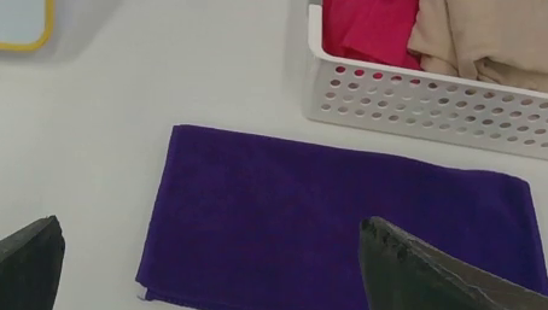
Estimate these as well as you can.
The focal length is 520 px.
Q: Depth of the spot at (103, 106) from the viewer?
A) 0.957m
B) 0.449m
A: B
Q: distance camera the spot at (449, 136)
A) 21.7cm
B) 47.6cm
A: B
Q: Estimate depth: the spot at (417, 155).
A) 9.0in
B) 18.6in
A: B
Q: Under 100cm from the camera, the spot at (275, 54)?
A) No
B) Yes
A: B
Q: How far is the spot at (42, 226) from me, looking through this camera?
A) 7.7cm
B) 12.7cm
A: B
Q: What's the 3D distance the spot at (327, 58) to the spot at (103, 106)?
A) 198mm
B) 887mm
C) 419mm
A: A
